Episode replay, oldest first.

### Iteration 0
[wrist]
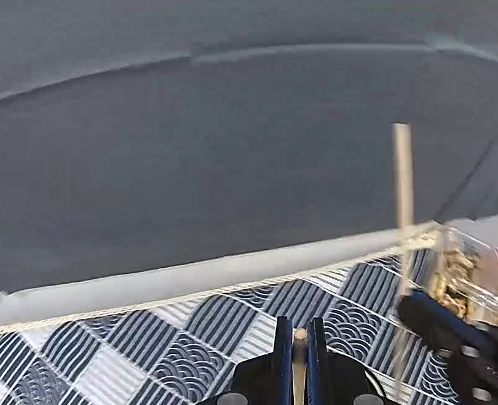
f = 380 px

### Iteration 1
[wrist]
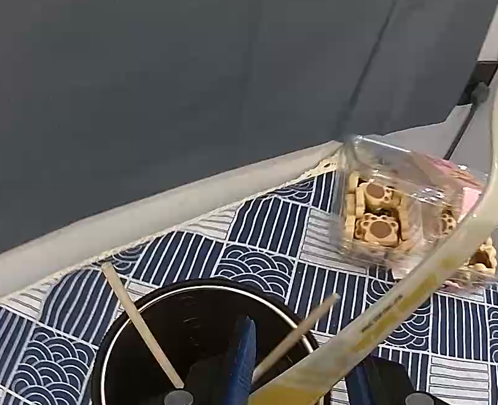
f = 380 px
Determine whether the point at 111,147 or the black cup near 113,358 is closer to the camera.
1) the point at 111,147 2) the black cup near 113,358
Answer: 2
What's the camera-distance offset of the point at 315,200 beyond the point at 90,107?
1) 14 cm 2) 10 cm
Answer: 1
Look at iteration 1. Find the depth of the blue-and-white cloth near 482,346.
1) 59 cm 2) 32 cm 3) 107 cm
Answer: 2
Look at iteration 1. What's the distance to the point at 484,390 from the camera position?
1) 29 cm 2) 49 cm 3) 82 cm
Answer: 1
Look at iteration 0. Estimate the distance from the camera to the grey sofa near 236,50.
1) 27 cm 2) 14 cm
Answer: 1
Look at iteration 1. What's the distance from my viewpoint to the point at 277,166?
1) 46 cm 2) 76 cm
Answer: 1
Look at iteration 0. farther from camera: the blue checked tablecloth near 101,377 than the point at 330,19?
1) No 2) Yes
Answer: 2
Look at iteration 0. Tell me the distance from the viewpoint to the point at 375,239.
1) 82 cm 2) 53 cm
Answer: 2
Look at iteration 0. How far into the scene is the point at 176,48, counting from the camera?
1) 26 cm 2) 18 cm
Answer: 1
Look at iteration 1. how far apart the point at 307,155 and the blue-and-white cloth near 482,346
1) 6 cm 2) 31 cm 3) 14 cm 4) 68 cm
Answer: 2
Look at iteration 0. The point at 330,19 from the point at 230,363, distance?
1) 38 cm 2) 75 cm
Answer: 1
